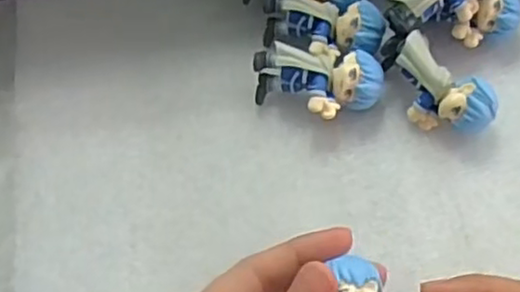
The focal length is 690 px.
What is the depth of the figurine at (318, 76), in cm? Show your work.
Endpoints: (253, 70), (383, 88)
Physical size ≈ 6.6 cm
Size in pixels = √((383 − 253)² + (88 − 70)²) = 131 px
Distance = focal length × physical size ÷ size in pixels = 690 × 6.6 ÷ 131 = 34.8 cm
